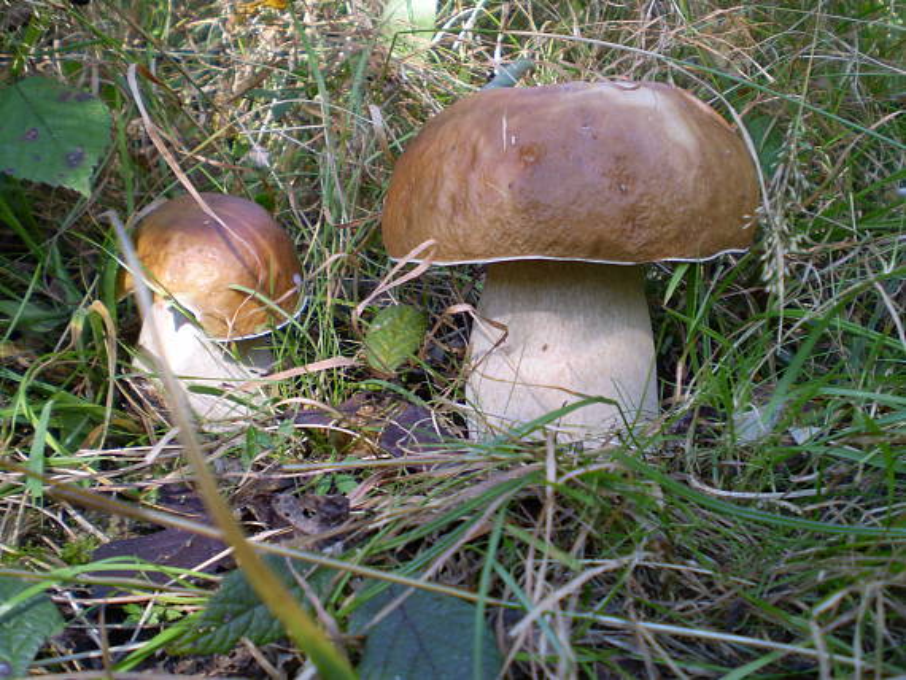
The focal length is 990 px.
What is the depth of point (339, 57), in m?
0.497
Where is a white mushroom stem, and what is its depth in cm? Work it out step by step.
Pixel: (561, 347)
Endpoints: (471, 351), (654, 343)
Size in the image = √((654 - 471)² + (351 - 343)²) = 183 px
Physical size ≈ 7.2 cm
Depth = focal length · physical size / size in the image = 990 · 7.2 / 183 = 39.0 cm
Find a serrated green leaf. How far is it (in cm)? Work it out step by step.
Pixel: (243, 610)
Endpoints: (170, 652), (326, 569)
Size in the image = √((326 - 170)² + (652 - 569)²) = 177 px
Physical size ≈ 4.9 cm
Depth = focal length · physical size / size in the image = 990 · 4.9 / 177 = 27.4 cm
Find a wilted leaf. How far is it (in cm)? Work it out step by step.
Pixel: (394, 337)
Endpoints: (372, 367), (415, 309)
Size in the image = √((415 - 372)² + (367 - 309)²) = 72 px
Physical size ≈ 3.1 cm
Depth = focal length · physical size / size in the image = 990 · 3.1 / 72 = 42.6 cm
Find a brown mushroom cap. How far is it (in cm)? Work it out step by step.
Pixel: (573, 177)
Endpoints: (391, 183), (754, 173)
Size in the image = √((754 - 391)² + (183 - 173)²) = 363 px
Physical size ≈ 12.5 cm
Depth = focal length · physical size / size in the image = 990 · 12.5 / 363 = 34.1 cm
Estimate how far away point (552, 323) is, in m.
0.389
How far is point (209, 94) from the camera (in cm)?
55.6
